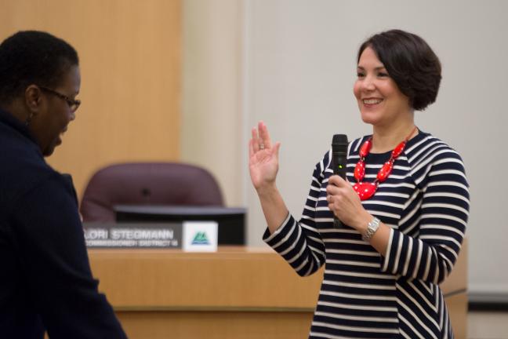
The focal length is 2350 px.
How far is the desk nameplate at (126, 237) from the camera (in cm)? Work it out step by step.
Endpoints: (84, 234), (181, 235)
Real size: about 27.9 cm
Size in the image = sqrt((181 - 84)^2 + (235 - 234)^2) = 97 px
Depth = focal length * real size / size in the image = 2350 * 27.9 / 97 = 675.9 cm
